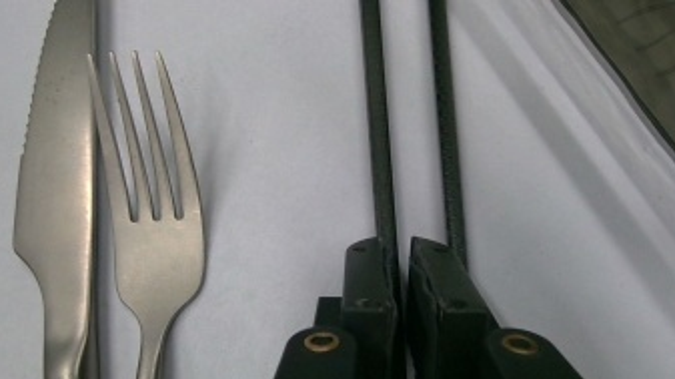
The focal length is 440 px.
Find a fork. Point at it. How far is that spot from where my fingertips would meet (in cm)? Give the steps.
Where the fingertips would meet: pixel (386, 266), depth ≈ 11.2 cm
Fork: pixel (159, 233), depth ≈ 11.3 cm
Ahead = object depth - fingertip depth = 11.3 - 11.2 = 0.1 cm
Right of the fingertips ≈ -5.9 cm
Down from the fingertips ≈ -0.8 cm
Distance = sqrt(ahead^2 + right^2 + down^2) = sqrt(0.1^2 + (-5.9)^2 + (-0.8)^2) = 6.0 cm
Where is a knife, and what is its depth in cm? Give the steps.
Position in the image: (53, 225)
Edges: (14, 241), (93, 240)
Apparent size = sqrt((93 - 14)^2 + (241 - 240)^2) = 79 px
Physical size ≈ 2.0 cm
Depth = focal length * physical size / apparent size = 440 * 2.0 / 79 = 11.1 cm
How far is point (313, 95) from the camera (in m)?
0.127
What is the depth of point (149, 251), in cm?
11.2
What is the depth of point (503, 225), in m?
0.116
